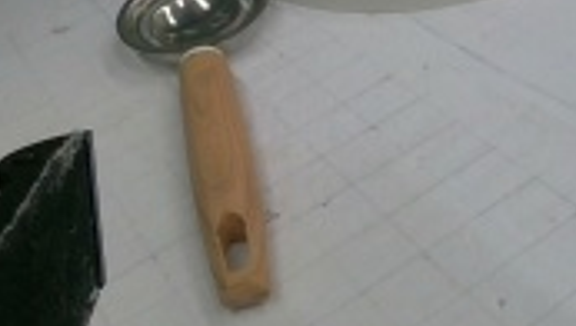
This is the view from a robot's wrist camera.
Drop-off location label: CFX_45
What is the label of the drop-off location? The drop-off location is labelled CFX_45.
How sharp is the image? It is fairly soft and blurry, with little fine detail.
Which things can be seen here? A metal scoop or ladle with a wooden handle, a black object at the left edge, part of a pale object at the top, and a white surface with faint grid lines.
camera to the spoon at pixel 208,108 distance pls
Use m. Approximately 0.271 metres.
From where the camera is, is point 231,124 the more distant one compared to point 417,267? True or false? true
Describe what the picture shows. A utensil with a shiny metal bowl and a wooden handle lies on a white surface marked with faint lines, with a dark object partly in view at the left.
